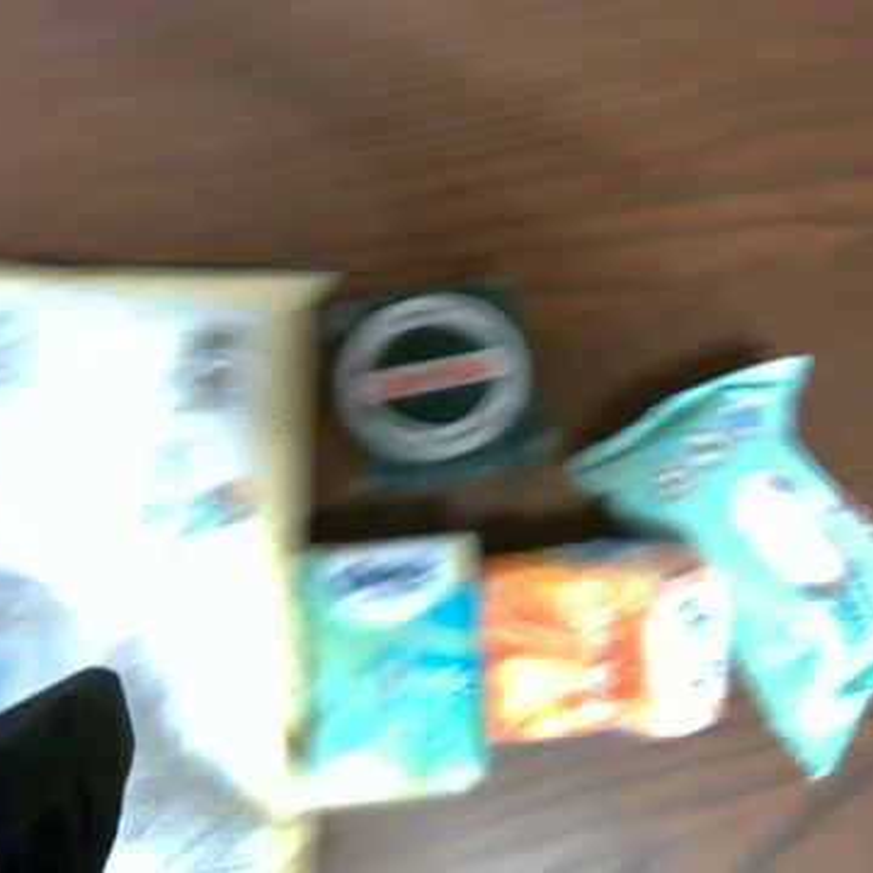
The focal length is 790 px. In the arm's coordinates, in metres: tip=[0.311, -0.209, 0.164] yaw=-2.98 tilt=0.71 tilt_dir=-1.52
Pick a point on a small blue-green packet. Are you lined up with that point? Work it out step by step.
Small blue-green packet: pixel (389, 668)
Where the gripper would land if lowered vertically: (460, 669)
Offset right in the image ≈ -0.021 m
Offset up in the image ≈ 0.000 m
Image right, in the arm's axes = (cos(yaw), sin(yaw)) = (cos(-2.98), sin(-2.98)) = (-0.987, -0.161)
Image up, in the arm's axes = (-sin(yaw), cos(yaw)) = (0.161, -0.987)
Move = offset right * image right + offset up * image up = -0.021 * (-0.987, -0.161) + 0.000 * (0.161, -0.987) = (0.021, 0.003) m
Goal = tip + move = (0.311, -0.209) + (0.021, 0.003) = (0.332, -0.206) m
Distance to move = sqrt(0.021^2 + 0.003^2) = 0.021 m
Lined up (within 0.02 m)? 0.021 >= 0.02, so no
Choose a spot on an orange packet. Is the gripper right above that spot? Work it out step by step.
Orange packet: pixel (602, 641)
Where the gripper would land if lowered vertically: (460, 669)
Offset right in the image ≈ 0.041 m
Offset up in the image ≈ 0.009 m
Image right, in the arm's axes = (cos(yaw), sin(yaw)) = (cos(-2.98), sin(-2.98)) = (-0.987, -0.161)
Image up, in the arm's axes = (-sin(yaw), cos(yaw)) = (0.161, -0.987)
Move = offset right * image right + offset up * image up = 0.041 * (-0.987, -0.161) + 0.009 * (0.161, -0.987) = (-0.039, -0.015) m
Goal = tip + move = (0.311, -0.209) + (-0.039, -0.015) = (0.272, -0.224) m
Distance to move = sqrt((-0.039)^2 + (-0.015)^2) = 0.042 m
Lined up (within 0.02 m)? 0.042 >= 0.02, so no
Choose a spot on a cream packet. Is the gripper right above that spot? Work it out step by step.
Cream packet: pixel (71, 534)
Where the gripper would land if lowered vertically: (460, 669)
Offset right in the image ≈ -0.111 m
Offset up in the image ≈ 0.036 m
Image right, in the arm's axes = (cos(yaw), sin(yaw)) = (cos(-2.98), sin(-2.98)) = (-0.987, -0.161)
Image up, in the arm's axes = (-sin(yaw), cos(yaw)) = (0.161, -0.987)
Move = offset right * image right + offset up * image up = -0.111 * (-0.987, -0.161) + 0.036 * (0.161, -0.987) = (0.115, -0.018) m
Goal = tip + move = (0.311, -0.209) + (0.115, -0.018) = (0.426, -0.227) m
Distance to move = sqrt(0.115^2 + (-0.018)^2) = 0.116 m
Lined up (within 0.02 m)? 0.116 >= 0.02, so no
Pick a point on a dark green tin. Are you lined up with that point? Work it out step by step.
Dark green tin: pixel (437, 391)
Where the gripper would land if lowered vertically: (460, 669)
Offset right in the image ≈ -0.009 m
Offset up in the image ≈ 0.086 m
Image right, in the arm's axes = (cos(yaw), sin(yaw)) = (cos(-2.98), sin(-2.98)) = (-0.987, -0.161)
Image up, in the arm's axes = (-sin(yaw), cos(yaw)) = (0.161, -0.987)
Move = offset right * image right + offset up * image up = -0.009 * (-0.987, -0.161) + 0.086 * (0.161, -0.987) = (0.023, -0.083) m
Goal = tip + move = (0.311, -0.209) + (0.023, -0.083) = (0.334, -0.292) m
Distance to move = sqrt(0.023^2 + (-0.083)^2) = 0.086 m
Lined up (within 0.02 m)? 0.086 >= 0.02, so no
